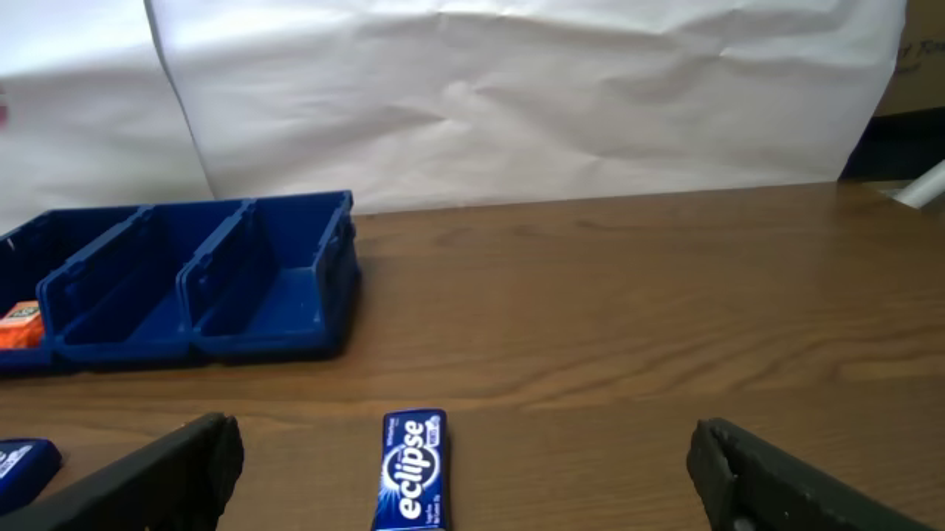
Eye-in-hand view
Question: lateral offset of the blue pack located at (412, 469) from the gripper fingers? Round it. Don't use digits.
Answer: Left: three centimetres.

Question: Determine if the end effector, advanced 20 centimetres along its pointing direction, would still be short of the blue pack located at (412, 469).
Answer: Nope.

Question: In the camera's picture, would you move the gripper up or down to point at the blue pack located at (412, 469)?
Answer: Down.

